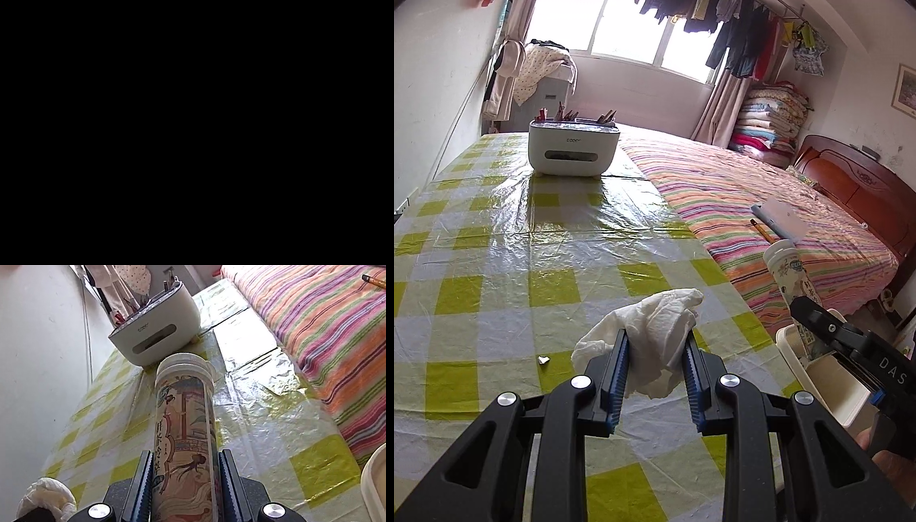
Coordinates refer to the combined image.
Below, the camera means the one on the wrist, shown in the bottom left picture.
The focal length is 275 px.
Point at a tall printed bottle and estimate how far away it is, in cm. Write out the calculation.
Location: (185, 454)
Edges: (154, 459), (217, 459)
Apparent span = 217 − 154 = 63 px
Physical span ≈ 2.6 cm
Distance = focal length × physical span / apparent span = 275 × 2.6 / 63 = 11.3 cm
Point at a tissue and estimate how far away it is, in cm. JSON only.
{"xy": [47, 496], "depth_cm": 15.9}
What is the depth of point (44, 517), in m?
0.152
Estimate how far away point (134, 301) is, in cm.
183.8
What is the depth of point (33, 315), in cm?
107.9
